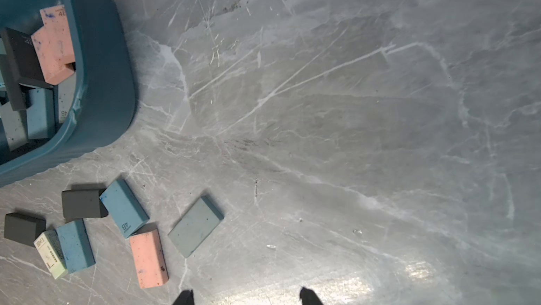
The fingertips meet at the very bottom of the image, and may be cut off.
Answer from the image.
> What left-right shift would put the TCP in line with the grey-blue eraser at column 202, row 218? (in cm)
About 3.8cm left.
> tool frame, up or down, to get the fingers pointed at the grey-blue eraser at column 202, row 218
It's down.
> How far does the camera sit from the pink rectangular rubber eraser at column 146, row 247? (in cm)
Its depth is about 20.5cm.
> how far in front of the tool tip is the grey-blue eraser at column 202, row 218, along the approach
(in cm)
The grey-blue eraser at column 202, row 218 is 9.2cm ahead.
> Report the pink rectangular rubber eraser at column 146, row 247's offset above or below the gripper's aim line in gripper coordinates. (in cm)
Shift 6.1cm down.
